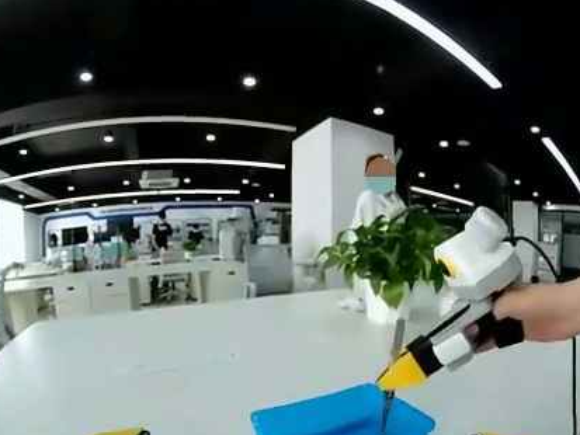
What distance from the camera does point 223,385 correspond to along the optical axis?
1.407 feet

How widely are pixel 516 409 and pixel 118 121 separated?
13.754 feet

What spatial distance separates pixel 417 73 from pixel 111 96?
311.6 cm

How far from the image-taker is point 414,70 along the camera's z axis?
2446 mm

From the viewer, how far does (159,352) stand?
1.861 ft

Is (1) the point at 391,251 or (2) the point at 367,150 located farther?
(2) the point at 367,150

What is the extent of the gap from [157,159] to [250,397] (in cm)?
491.8

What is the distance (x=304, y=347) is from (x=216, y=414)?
30.9cm

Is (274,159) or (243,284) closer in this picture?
(243,284)

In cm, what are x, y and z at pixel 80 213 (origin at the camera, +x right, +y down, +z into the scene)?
(-390.5, -33.9, 459.1)

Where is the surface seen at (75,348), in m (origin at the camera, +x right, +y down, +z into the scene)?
(-0.560, 0.285, 0.555)

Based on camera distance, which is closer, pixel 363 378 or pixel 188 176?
pixel 363 378

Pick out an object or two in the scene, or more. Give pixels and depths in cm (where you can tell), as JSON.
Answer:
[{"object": "tweezers", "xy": [385, 413]}, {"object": "potted plant", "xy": [393, 256], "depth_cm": 68.0}]

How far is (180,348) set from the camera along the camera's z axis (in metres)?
0.60

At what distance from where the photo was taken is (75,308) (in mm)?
1981

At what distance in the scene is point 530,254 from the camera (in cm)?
439.9

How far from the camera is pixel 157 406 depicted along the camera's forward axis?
348 mm

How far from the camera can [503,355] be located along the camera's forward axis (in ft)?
1.56
